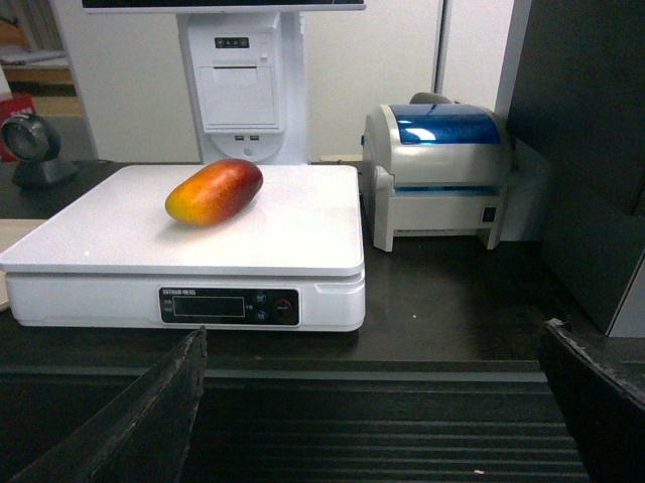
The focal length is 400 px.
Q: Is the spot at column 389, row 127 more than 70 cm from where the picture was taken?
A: No
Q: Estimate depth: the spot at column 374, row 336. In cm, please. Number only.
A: 41.1
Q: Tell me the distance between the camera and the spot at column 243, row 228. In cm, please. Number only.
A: 43.5
